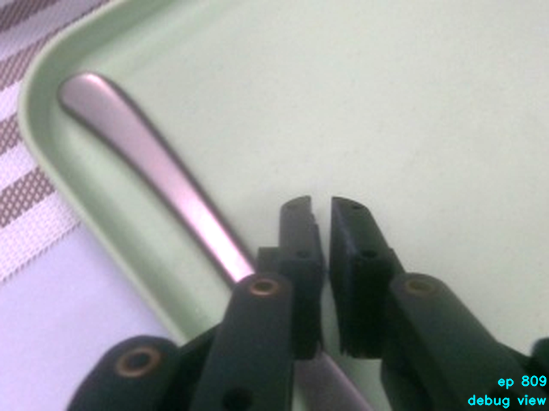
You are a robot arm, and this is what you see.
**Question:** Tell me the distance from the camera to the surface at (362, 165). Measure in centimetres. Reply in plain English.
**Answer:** About 12.5 centimetres.

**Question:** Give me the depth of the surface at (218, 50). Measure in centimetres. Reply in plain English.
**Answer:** Depth: 13.7 centimetres.

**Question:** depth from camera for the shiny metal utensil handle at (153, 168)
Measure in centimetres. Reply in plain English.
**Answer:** Depth: 12.3 centimetres.

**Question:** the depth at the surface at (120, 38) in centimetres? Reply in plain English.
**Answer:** Roughly 13.5 centimetres.

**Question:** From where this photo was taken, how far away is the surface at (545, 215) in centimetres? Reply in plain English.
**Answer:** Maybe 12.2 centimetres.

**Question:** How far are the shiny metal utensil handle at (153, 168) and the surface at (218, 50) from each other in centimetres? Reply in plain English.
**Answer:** About 5.1 centimetres.

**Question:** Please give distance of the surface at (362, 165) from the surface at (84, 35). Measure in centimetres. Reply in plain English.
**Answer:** Straight line: 10.5 centimetres.

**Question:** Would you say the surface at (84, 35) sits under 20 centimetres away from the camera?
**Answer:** Yep.

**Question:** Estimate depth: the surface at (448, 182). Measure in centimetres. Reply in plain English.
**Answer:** 12.5 centimetres or so.

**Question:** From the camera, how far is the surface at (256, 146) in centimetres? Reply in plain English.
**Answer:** Its depth is about 12.6 centimetres.

